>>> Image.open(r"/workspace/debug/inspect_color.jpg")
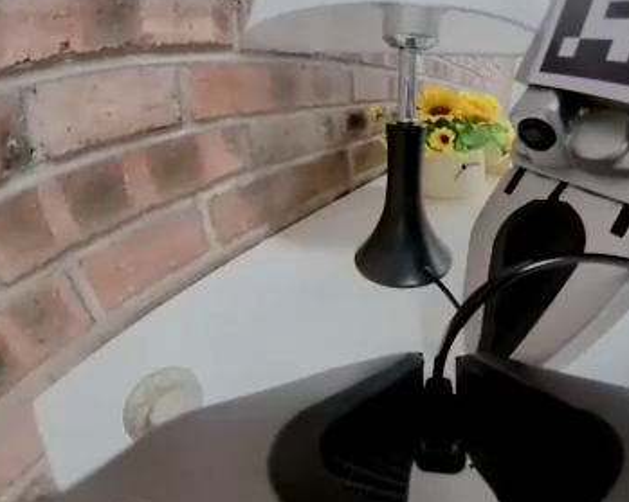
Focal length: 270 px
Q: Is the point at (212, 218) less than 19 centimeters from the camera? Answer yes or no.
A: No
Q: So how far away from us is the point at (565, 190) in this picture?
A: Roughly 8.6 centimeters
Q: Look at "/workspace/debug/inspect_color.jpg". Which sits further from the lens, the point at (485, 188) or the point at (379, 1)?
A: The point at (485, 188)
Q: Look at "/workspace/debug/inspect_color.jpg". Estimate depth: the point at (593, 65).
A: Roughly 5.4 centimeters
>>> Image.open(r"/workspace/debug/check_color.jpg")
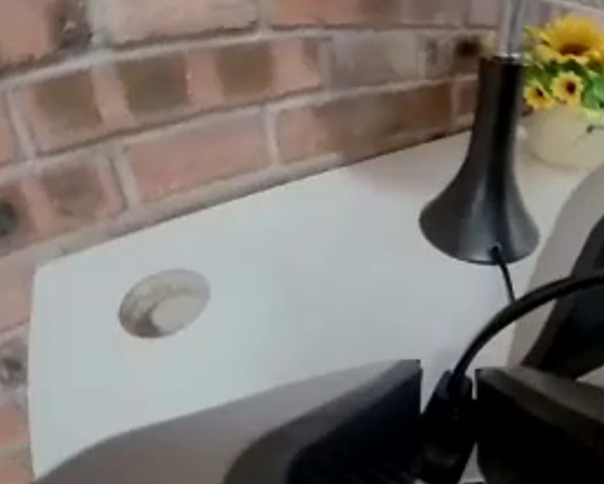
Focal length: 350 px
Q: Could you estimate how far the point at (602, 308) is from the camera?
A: Roughly 9.3 centimeters
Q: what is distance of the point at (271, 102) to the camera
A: Roughly 29.1 centimeters
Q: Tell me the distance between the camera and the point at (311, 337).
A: Roughly 19.6 centimeters
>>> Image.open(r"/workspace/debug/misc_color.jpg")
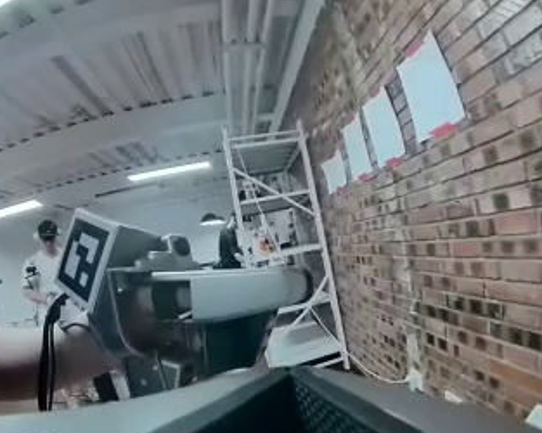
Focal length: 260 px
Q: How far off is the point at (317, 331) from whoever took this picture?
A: Roughly 217.0 centimeters
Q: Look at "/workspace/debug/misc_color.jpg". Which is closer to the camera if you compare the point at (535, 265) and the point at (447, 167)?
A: The point at (535, 265)
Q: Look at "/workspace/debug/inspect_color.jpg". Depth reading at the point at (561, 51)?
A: Roughly 6.5 centimeters
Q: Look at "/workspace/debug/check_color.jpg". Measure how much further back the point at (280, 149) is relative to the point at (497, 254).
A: Roughly 10.6 centimeters
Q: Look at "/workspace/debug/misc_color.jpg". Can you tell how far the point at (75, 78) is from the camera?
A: Roughly 206.3 centimeters
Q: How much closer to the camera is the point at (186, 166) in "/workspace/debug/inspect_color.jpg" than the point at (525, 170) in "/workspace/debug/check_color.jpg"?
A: 7.2 centimeters
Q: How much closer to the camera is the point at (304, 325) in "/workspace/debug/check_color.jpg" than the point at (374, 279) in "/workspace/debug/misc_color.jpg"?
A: 101.6 centimeters
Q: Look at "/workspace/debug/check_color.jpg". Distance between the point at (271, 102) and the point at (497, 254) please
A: Roughly 21.6 centimeters
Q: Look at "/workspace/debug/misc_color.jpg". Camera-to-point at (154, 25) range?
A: Roughly 152.8 centimeters
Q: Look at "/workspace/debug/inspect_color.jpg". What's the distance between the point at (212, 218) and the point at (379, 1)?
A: Roughly 23.7 centimeters
